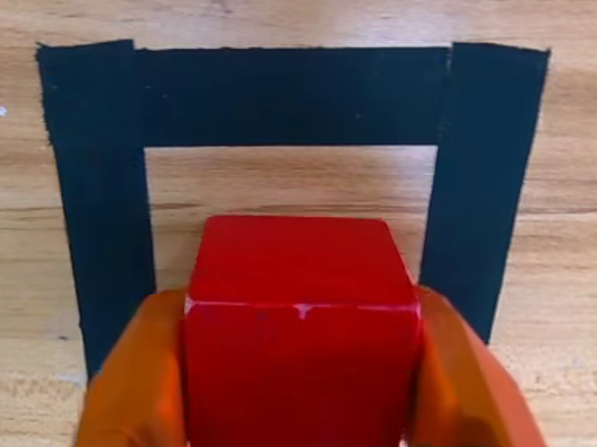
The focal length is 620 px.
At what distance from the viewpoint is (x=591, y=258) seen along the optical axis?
0.148 metres

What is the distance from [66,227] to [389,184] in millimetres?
73

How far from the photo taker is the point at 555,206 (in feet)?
0.467

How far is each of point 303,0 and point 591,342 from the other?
108mm

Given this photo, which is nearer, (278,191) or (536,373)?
(278,191)

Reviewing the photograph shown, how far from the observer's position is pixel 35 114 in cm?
12.8

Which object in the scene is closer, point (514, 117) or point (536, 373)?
point (514, 117)

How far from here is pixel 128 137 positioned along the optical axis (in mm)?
132

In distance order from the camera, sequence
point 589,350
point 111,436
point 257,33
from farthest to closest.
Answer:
point 589,350 → point 257,33 → point 111,436

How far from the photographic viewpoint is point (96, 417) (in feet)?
0.312

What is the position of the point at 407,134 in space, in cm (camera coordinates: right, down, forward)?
(2.3, -1.9, 13.5)

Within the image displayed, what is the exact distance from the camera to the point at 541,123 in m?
0.135

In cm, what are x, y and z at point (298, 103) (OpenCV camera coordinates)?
(0.0, -2.5, 13.1)

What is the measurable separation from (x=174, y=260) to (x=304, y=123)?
43 millimetres

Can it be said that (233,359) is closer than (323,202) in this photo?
Yes

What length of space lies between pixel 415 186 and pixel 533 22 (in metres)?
0.039

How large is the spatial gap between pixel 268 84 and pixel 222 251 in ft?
0.116

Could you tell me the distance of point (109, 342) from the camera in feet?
0.495

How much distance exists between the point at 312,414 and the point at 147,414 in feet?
0.111

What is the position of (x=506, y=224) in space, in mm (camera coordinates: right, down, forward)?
(47, 0, 144)

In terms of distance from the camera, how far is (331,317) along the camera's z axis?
0.107 metres

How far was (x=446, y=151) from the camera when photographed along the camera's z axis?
13.6cm

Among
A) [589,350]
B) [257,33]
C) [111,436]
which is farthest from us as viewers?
[589,350]
